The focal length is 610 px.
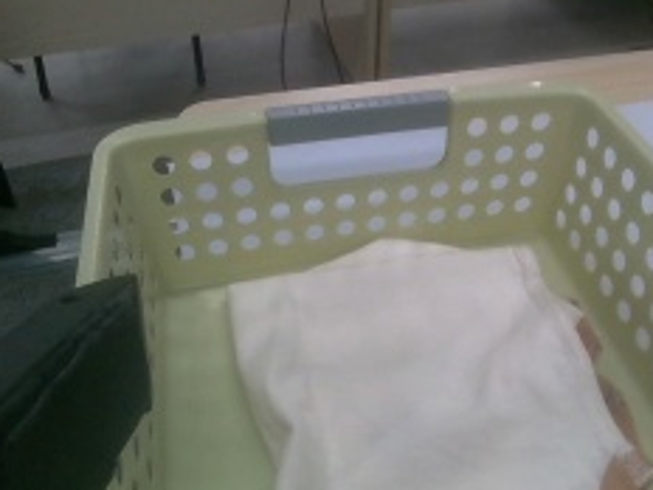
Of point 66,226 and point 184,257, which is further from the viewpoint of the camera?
point 66,226

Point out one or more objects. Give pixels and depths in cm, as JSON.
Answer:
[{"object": "cream cloth bag", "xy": [423, 390], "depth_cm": 23.5}]

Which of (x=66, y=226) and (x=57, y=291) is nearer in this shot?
(x=57, y=291)

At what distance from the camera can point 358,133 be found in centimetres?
25.5

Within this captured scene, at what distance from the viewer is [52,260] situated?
1.170 meters

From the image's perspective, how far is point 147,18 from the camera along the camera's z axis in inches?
51.43

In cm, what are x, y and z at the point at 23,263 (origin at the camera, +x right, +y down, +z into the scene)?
(-56.2, 3.5, 116.5)

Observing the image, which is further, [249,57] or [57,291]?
[249,57]

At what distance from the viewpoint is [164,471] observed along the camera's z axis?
224 millimetres

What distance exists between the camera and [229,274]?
0.290 metres

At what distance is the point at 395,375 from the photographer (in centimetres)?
24.1

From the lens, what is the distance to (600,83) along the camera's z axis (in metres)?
0.466

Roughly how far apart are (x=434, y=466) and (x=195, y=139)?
6.07 inches

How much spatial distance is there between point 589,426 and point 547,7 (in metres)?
2.060

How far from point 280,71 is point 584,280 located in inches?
57.77

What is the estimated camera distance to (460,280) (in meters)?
0.270

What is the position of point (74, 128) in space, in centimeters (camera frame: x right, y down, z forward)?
(-59.2, -27.5, 148.0)

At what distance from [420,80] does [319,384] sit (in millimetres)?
304
